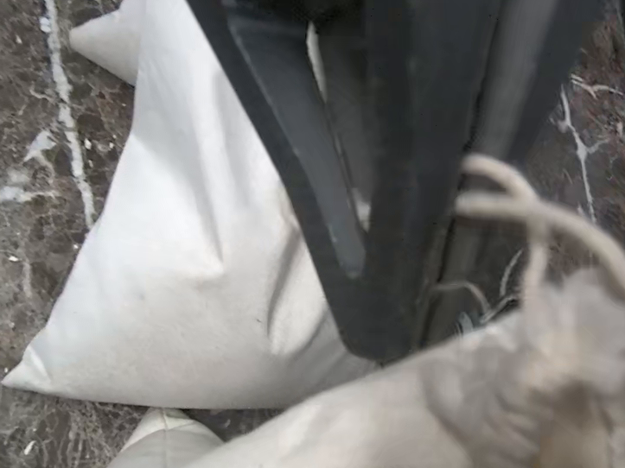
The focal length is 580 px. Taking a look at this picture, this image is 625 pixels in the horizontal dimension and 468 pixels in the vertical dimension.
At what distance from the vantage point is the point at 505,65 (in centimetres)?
8.9

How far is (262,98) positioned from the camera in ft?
0.353

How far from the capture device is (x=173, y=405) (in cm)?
26.8

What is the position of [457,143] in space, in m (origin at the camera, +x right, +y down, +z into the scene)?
(0.021, -0.012, 0.084)

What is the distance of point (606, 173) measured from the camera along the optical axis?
0.517 meters

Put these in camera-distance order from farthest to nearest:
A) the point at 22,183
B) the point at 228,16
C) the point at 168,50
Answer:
the point at 22,183 > the point at 168,50 > the point at 228,16

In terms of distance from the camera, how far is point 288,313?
0.248 m

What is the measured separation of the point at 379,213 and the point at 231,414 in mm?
244

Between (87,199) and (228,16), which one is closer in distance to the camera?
(228,16)

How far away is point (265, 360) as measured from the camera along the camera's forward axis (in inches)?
9.84

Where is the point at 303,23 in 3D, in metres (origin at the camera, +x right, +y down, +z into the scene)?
(-0.001, -0.036, 0.113)

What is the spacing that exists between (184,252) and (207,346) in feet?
0.126

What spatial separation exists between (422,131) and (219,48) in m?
0.047

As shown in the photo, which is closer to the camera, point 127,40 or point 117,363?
point 117,363

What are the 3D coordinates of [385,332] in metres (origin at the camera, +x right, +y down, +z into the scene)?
(0.013, 0.016, 0.099)

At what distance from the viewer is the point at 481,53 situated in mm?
80

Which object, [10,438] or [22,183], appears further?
[22,183]

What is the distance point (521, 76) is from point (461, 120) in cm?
1.5

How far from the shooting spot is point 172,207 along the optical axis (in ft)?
0.814

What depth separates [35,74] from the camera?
33.1cm

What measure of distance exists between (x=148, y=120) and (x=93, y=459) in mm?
152

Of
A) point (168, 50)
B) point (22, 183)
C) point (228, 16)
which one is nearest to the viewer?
point (228, 16)

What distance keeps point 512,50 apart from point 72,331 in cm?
22.5
